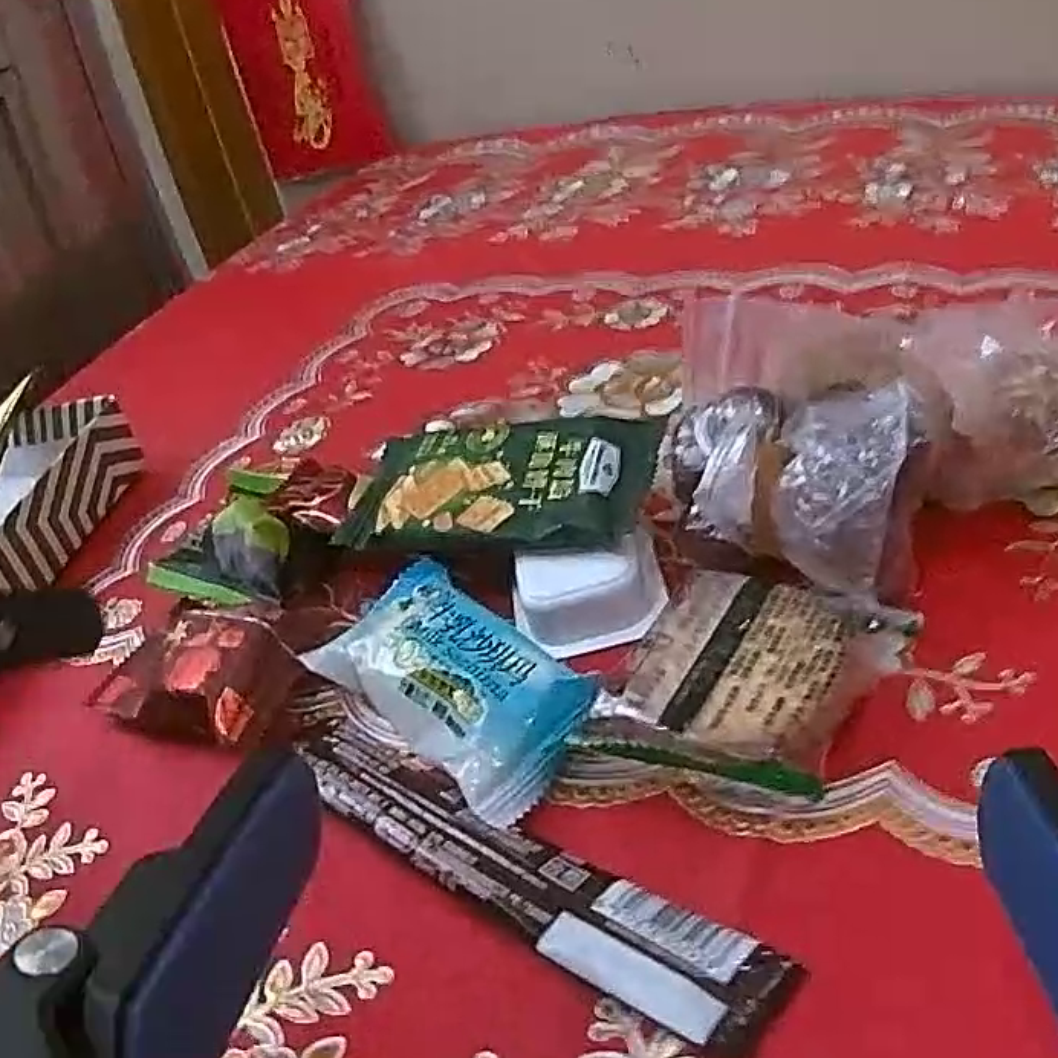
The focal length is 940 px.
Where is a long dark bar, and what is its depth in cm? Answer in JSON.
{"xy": [566, 902], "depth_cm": 18.1}
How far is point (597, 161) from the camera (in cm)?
62.4
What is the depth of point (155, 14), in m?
0.712
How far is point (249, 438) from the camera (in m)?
0.397
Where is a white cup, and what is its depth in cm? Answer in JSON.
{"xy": [590, 587], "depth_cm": 24.9}
